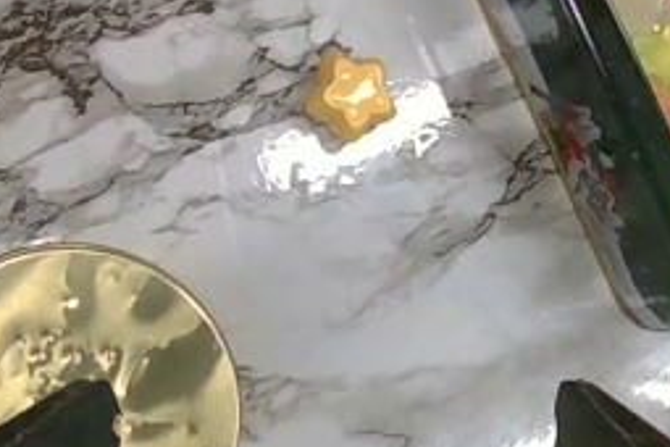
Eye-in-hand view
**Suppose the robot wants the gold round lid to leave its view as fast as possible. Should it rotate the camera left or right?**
right

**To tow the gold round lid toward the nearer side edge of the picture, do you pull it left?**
yes

